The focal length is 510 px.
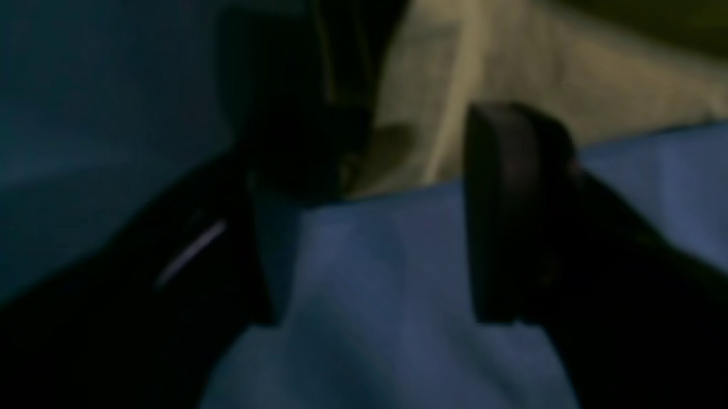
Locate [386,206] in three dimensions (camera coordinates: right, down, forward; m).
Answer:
(0.007, 0.000, 0.147)

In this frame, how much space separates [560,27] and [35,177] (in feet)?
0.487

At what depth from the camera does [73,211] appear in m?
0.141

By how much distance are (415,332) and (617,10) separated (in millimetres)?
111

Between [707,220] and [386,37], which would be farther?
[707,220]

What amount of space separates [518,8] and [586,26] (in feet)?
0.071

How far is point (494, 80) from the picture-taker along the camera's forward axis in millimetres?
141

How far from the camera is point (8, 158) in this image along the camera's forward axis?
0.454ft

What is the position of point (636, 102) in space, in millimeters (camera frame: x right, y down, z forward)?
(82, -30, 147)

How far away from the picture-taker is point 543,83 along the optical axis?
5.64 inches

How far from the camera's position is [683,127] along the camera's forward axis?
0.151 metres

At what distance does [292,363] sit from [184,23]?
0.323 feet

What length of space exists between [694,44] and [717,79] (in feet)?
0.046

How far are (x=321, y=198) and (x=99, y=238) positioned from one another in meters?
0.059

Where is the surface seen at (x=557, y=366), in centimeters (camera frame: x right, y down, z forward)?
(6.0, 5.1, 15.8)

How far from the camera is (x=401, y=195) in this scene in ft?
0.479

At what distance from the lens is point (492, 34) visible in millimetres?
139

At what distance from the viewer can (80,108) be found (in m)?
0.139

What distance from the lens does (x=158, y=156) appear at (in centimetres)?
14.2
